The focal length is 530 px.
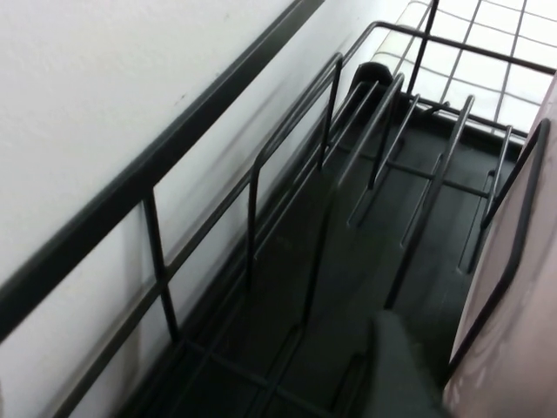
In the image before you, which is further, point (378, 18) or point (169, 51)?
point (378, 18)

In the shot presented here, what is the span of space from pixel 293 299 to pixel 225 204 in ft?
0.21

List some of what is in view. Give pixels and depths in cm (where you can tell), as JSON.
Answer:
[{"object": "dish rack", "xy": [365, 261], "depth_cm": 27.3}, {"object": "plate", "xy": [513, 331]}]

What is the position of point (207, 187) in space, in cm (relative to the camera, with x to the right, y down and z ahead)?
(-2.9, -1.0, 20.9)

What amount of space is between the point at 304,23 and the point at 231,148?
6.2cm

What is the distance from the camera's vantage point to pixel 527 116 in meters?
0.37

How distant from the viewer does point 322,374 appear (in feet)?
0.75

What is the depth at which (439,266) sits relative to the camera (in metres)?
0.27

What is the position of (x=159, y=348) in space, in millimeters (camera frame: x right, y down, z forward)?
(-51, 57, 223)

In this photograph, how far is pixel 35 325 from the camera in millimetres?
137

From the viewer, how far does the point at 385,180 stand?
1.034 ft

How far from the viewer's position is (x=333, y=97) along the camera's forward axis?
25.5 cm

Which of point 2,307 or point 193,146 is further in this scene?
point 193,146

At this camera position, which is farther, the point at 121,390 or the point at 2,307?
the point at 121,390

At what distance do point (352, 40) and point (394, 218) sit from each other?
0.12 meters

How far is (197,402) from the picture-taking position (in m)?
0.22

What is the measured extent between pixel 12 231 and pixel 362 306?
0.17 metres

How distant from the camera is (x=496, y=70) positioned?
0.41 meters
